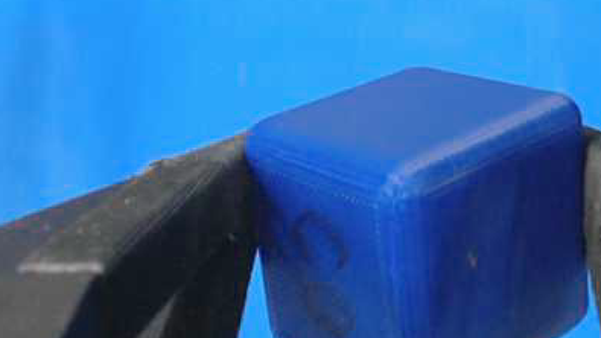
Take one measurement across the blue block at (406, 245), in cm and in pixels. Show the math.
Actual size ≈ 4.6 cm
Edge pixels: (264, 266), (582, 221)
Size in pixels = √((582 − 264)² + (266 − 221)²) = 321 px
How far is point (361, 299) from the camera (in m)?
0.125
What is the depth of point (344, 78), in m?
0.471
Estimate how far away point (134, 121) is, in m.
0.452
